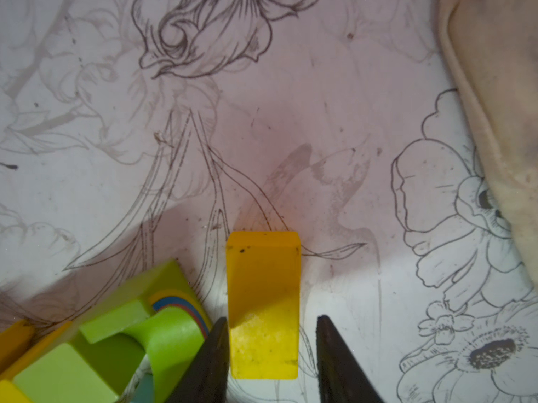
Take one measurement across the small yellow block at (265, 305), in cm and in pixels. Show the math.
Real size ≈ 2.8 cm
Opposite edges: (228, 305), (299, 305)
Size in pixels = 299 − 228 = 71 px
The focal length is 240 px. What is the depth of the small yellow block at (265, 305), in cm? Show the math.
Depth = focal length × real size / size in pixels = 240 × 2.8 / 71 = 9.5 cm
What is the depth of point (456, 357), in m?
0.12
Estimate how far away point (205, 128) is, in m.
0.10
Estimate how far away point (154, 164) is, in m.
0.10
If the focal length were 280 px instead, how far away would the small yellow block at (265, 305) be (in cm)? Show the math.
Depth = focal length × real size / size in pixels = 280 × 2.8 / 71 = 11.0 cm
